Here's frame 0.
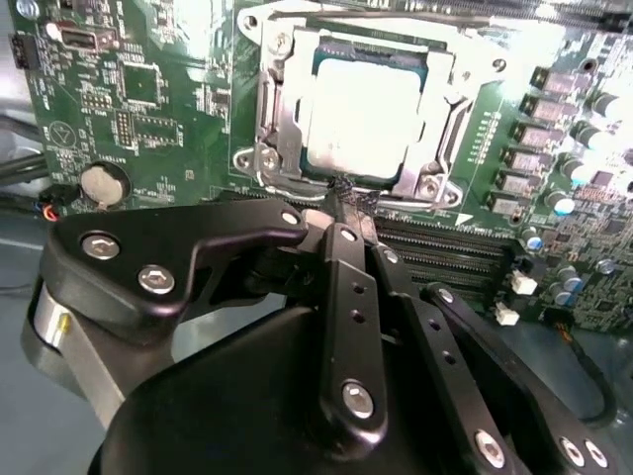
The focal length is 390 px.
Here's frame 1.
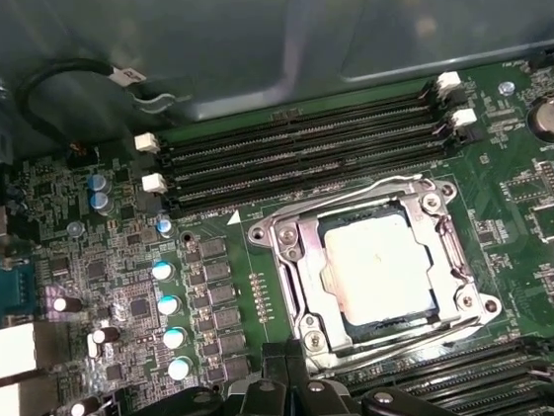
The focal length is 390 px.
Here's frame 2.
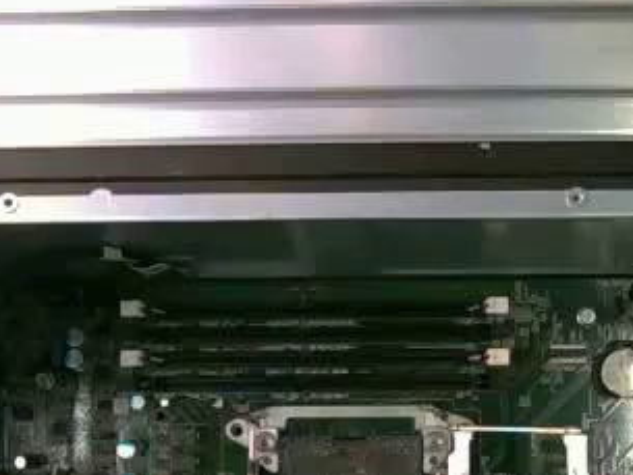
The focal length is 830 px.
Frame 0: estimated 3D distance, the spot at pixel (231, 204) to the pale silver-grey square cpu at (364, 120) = 2.9 inches
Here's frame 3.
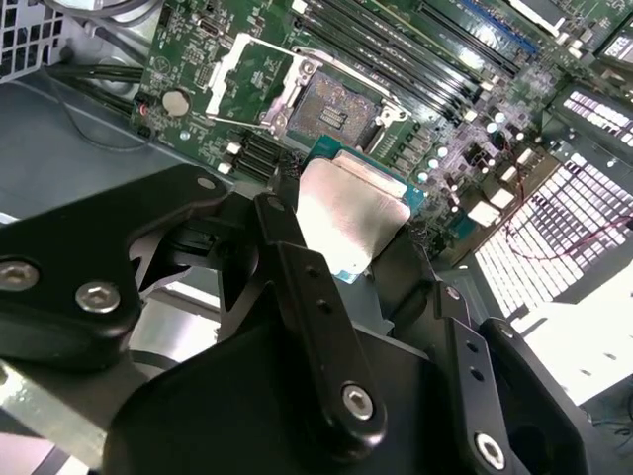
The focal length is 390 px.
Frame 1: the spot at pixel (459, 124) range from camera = 7.3 inches
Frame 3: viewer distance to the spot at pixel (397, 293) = 5.4 inches
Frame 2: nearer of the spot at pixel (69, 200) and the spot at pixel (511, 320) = The spot at pixel (69, 200)
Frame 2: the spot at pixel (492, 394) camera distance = 13.2 inches
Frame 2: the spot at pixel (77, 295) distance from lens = 13.9 inches
